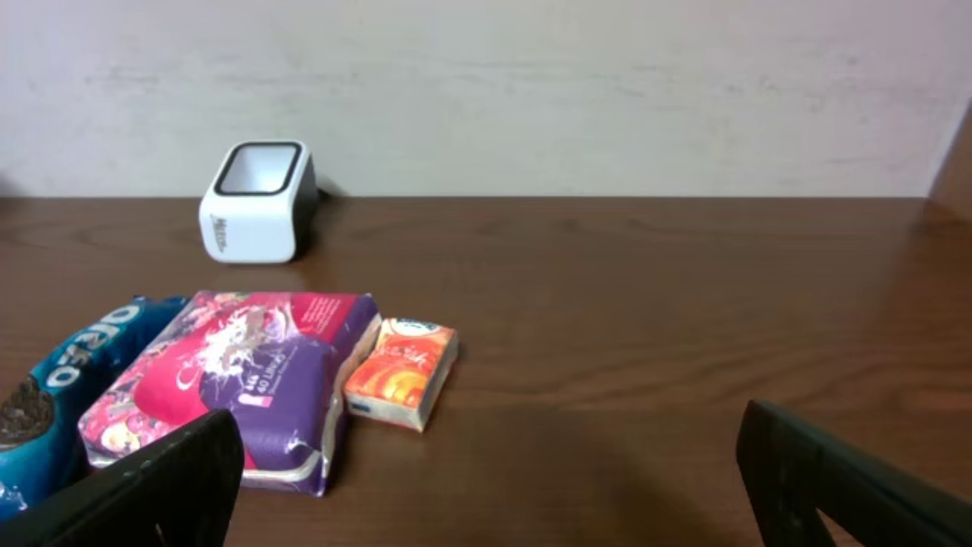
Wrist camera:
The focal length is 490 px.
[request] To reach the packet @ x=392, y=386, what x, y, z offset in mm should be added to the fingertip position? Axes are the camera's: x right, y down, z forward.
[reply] (-52, 33, 195)
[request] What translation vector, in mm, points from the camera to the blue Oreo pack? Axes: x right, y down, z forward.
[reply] (-225, 91, 250)
